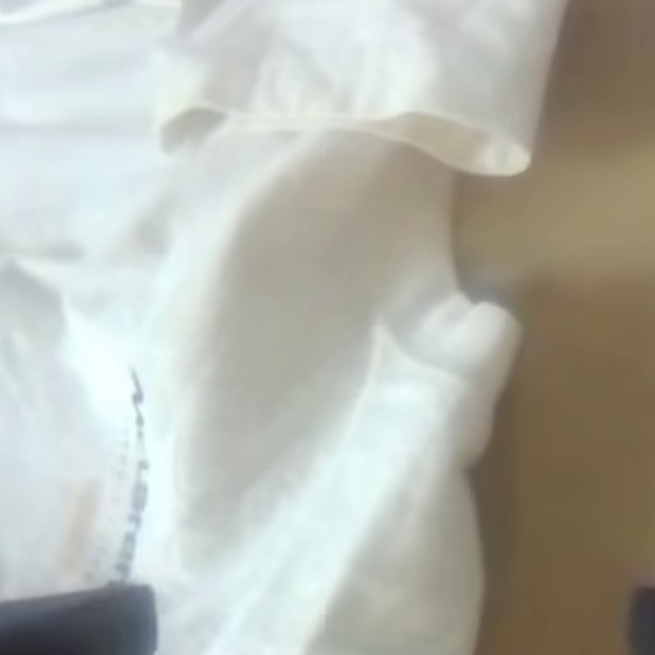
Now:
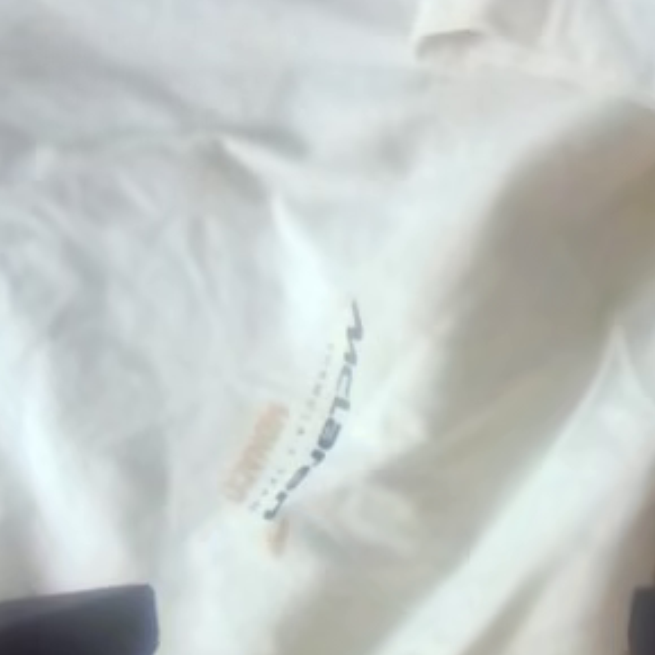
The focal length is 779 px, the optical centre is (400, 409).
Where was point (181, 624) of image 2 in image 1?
out of view
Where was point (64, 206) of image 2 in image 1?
out of view
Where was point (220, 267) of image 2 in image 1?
[30, 374]
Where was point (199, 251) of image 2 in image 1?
[12, 364]
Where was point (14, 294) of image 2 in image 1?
out of view
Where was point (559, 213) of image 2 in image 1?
[295, 243]
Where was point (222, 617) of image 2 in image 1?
out of view
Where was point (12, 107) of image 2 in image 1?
out of view
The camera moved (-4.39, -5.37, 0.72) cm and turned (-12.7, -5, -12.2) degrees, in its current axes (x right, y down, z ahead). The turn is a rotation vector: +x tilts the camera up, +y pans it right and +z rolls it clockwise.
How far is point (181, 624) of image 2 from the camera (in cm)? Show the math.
In image 1: out of view, so can't triangulate
Depth ~ 24.4 cm
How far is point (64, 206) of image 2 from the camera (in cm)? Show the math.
In image 1: out of view, so can't triangulate
Depth ~ 29.9 cm
